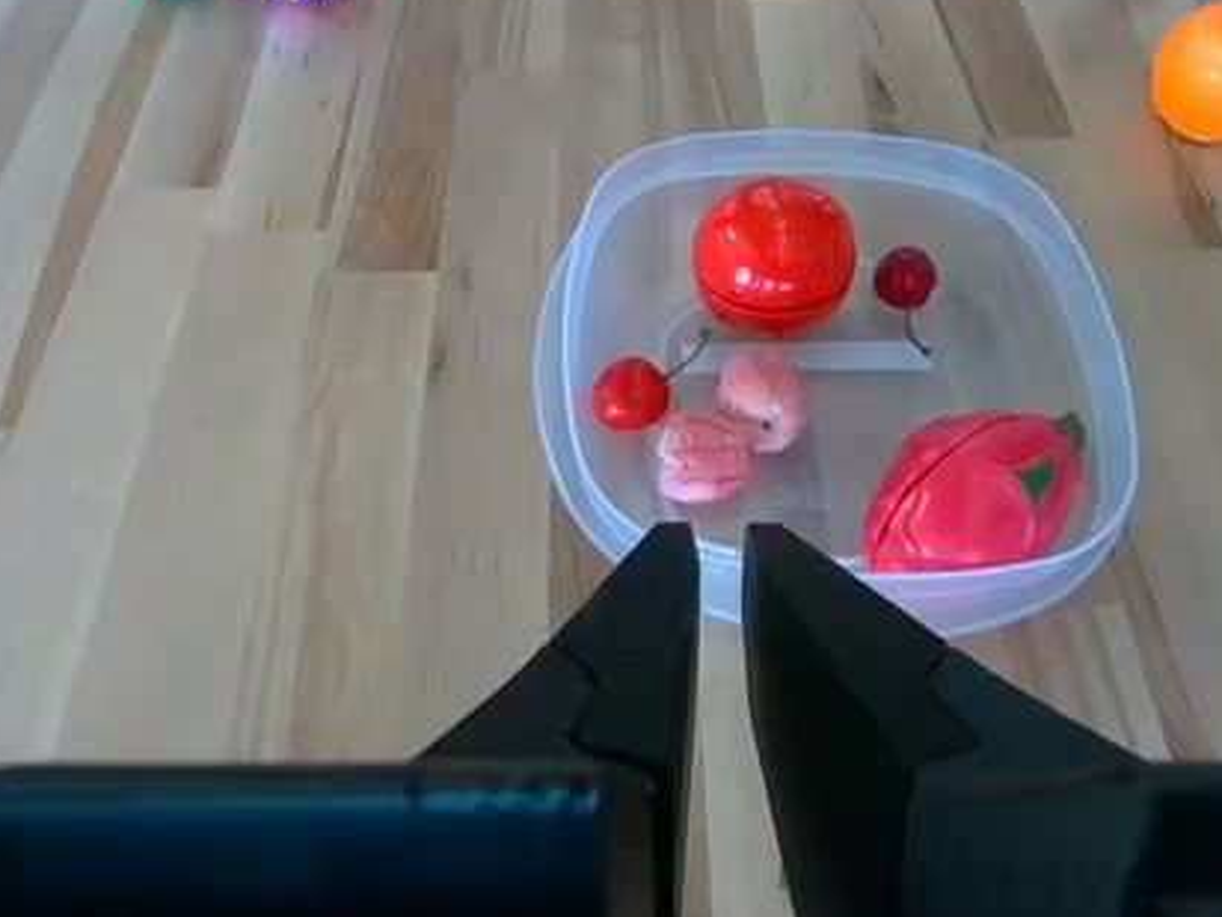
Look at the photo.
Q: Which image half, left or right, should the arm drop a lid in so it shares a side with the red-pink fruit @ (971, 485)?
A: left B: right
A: B
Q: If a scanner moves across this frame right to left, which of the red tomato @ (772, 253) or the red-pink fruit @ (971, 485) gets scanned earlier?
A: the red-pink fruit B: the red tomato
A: A
